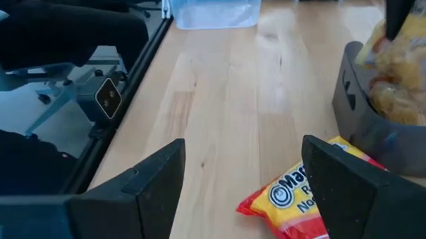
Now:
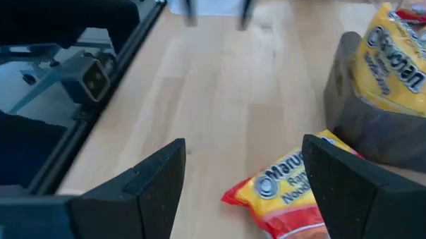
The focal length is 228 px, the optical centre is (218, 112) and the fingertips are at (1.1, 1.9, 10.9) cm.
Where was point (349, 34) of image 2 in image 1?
[352, 43]
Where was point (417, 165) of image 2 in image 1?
out of view
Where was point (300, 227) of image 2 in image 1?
[319, 236]
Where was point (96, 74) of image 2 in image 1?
[110, 92]
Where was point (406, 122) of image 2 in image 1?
[421, 131]
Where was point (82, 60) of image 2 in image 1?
[96, 80]
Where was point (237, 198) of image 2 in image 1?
[252, 208]
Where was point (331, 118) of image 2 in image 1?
[344, 124]
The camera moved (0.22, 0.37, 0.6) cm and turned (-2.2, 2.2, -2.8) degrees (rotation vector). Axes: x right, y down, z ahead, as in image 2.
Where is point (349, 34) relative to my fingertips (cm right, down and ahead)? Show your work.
Same point in image 1: (352, 43)
Lens distortion: small
Corrected for the turn = (352, 43) rotated by (2.2, -2.2, 2.8) degrees = (345, 41)
Parallax in y = 41 − 34 = 7 px, too small to triangulate
Depth by eye ≈ 27.2 cm
Right of the camera ≈ 15.8 cm
Down from the camera ≈ -9.4 cm
From the fingertips = (right, down, depth) − fingertips = (15.8, -9.4, 27.2) − (1.1, 1.9, 10.9) = (14.7, -11.3, 16.3) cm
Is that point where the fingertips would close? no
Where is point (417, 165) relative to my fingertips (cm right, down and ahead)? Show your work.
Same point in image 1: out of view, so can't triangulate
Depth by eye ≈ 22.5 cm
Right of the camera ≈ 19.8 cm
Down from the camera ≈ 5.3 cm
From the fingertips = (right, down, depth) − fingertips = (19.8, 5.3, 22.5) − (1.1, 1.9, 10.9) = (18.7, 3.4, 11.6) cm
Is that point where the fingertips would close? no
